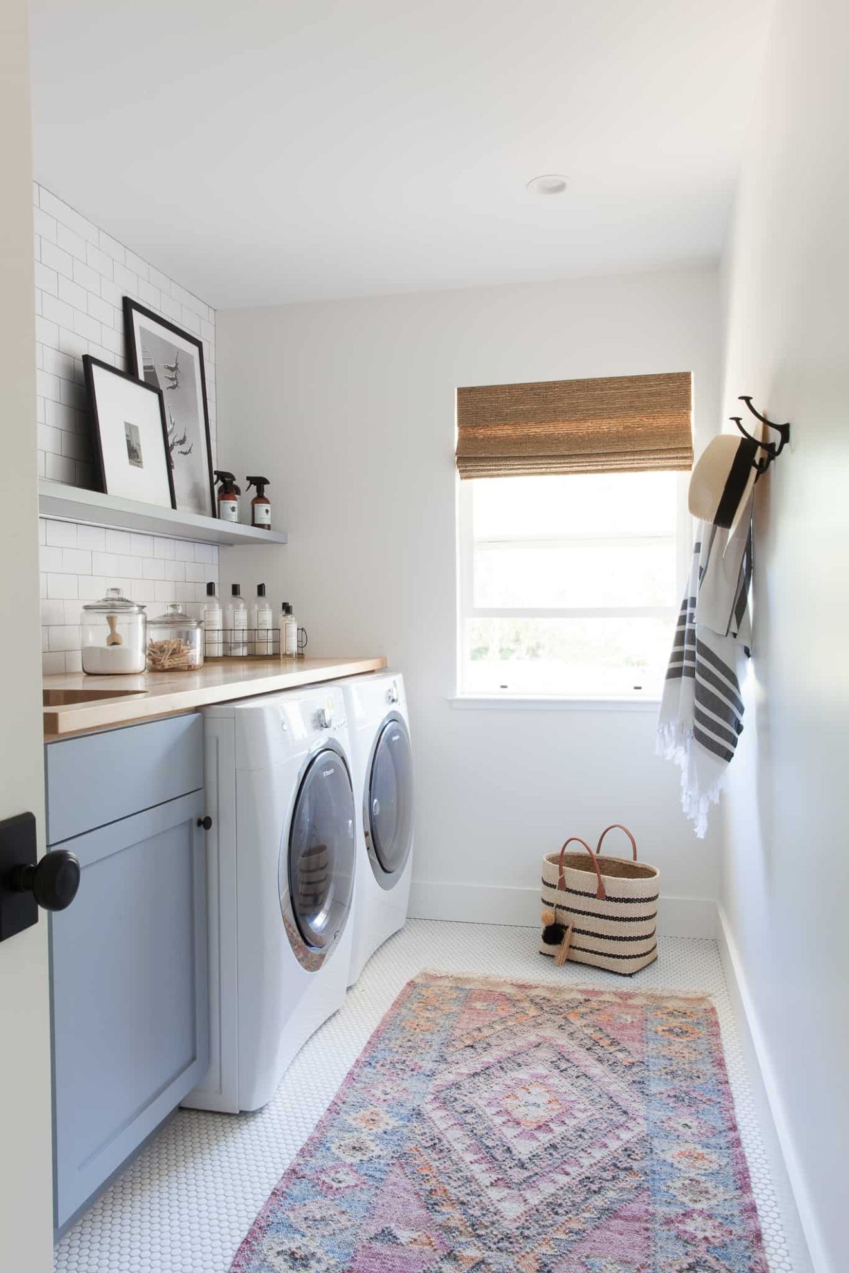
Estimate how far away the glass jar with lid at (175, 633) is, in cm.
267.0
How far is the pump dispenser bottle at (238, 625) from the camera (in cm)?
333.8
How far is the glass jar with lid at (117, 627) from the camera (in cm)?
234.8
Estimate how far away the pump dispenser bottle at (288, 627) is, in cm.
326.6
